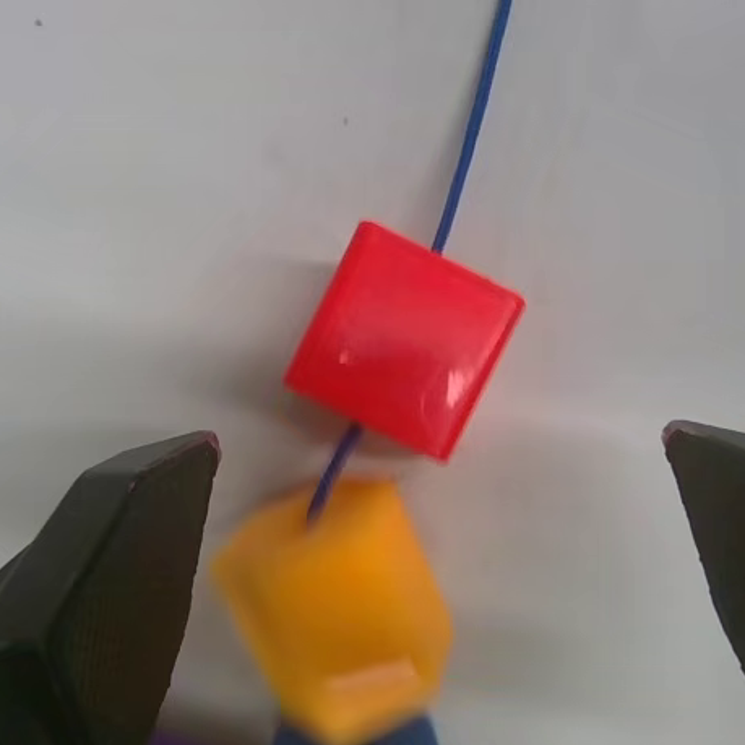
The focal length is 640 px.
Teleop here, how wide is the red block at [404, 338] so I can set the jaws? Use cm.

I'd estimate 2.7 cm.

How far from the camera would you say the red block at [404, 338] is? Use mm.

The red block at [404, 338] sits about 95 mm away.

